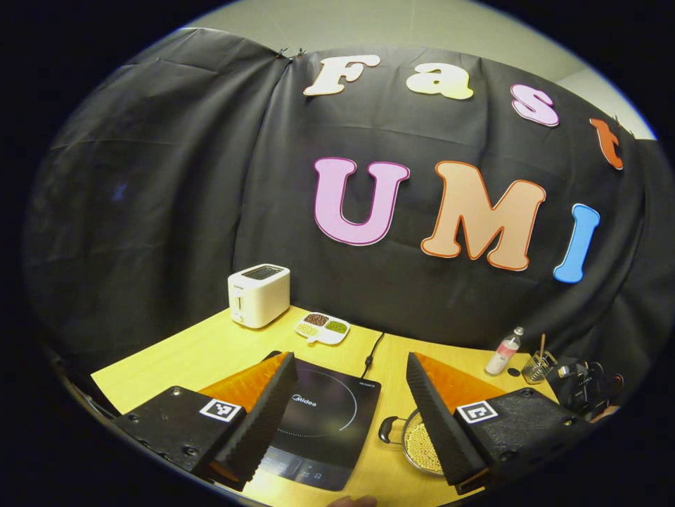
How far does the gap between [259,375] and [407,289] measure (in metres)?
0.601

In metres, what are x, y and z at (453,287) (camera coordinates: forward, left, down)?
(0.596, -0.341, 0.114)

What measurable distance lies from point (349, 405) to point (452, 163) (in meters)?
0.701

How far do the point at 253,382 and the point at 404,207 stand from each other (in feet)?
1.966

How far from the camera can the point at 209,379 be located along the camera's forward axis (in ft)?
1.177

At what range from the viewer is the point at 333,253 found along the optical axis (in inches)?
27.80

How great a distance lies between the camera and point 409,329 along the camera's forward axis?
0.671 meters

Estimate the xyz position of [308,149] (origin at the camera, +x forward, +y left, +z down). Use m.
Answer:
(0.674, 0.102, -0.392)

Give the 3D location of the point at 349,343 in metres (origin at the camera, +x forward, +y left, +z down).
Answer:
(0.613, -0.031, 0.299)

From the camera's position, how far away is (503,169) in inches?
18.39

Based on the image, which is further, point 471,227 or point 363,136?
point 363,136

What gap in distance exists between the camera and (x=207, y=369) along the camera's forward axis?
0.386 metres

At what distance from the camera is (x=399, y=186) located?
593 millimetres

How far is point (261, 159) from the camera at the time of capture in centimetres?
74.1

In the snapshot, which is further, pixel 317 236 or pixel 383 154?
pixel 317 236

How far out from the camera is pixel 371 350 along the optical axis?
0.591 meters

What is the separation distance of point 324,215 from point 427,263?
353 mm

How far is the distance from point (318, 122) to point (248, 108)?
334mm

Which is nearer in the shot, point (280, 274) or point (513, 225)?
point (513, 225)

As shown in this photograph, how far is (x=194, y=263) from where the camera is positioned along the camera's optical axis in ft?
2.269

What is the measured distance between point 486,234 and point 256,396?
2.121 feet
